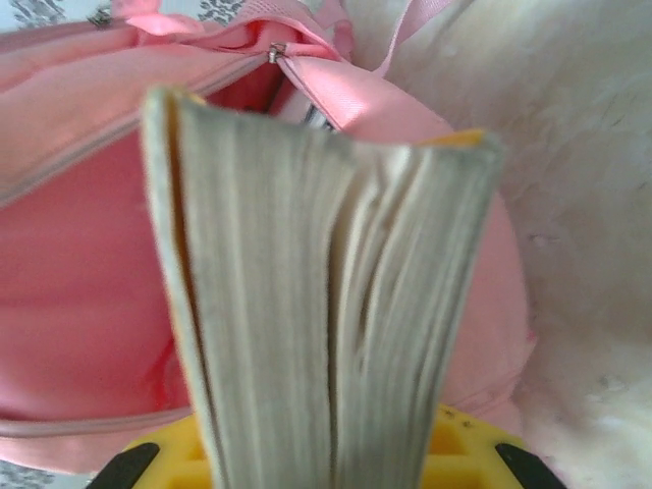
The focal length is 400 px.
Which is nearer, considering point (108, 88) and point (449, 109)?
point (108, 88)

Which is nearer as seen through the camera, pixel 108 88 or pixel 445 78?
pixel 108 88

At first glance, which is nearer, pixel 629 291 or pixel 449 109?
pixel 629 291

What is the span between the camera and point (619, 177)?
173mm

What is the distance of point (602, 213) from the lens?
17.9 cm

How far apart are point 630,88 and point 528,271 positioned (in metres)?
0.094

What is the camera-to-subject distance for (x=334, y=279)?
0.180 feet

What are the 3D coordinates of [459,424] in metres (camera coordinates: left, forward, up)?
(-0.023, 0.069, -0.030)

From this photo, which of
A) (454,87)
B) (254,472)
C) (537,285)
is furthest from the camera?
(454,87)

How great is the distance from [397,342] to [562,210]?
179 millimetres

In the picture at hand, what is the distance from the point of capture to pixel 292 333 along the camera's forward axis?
2.13 inches

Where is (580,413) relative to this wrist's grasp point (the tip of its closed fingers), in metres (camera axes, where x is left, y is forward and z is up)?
(-0.118, 0.092, -0.041)

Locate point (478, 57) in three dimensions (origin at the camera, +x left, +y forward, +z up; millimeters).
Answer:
(-94, 246, 119)

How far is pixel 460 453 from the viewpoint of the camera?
61 millimetres

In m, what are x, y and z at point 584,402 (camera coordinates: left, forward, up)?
(-0.120, 0.184, -0.071)

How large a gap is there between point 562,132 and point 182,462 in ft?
0.704

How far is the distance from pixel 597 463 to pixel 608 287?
0.079 metres

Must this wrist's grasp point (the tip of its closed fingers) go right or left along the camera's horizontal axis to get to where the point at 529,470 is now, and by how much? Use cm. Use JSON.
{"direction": "right", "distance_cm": 2.9}

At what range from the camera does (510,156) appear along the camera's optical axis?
0.223 meters

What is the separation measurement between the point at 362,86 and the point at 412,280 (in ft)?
0.565

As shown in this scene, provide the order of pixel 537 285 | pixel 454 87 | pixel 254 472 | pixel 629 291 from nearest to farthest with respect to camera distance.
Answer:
pixel 254 472 < pixel 629 291 < pixel 537 285 < pixel 454 87

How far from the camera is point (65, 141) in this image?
0.184 metres

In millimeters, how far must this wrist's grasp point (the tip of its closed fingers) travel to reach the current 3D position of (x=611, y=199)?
161

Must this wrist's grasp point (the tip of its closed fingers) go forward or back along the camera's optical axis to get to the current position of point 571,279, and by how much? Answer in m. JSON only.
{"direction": "forward", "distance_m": 0.098}

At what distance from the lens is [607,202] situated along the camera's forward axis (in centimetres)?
17.7

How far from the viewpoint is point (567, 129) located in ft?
0.638
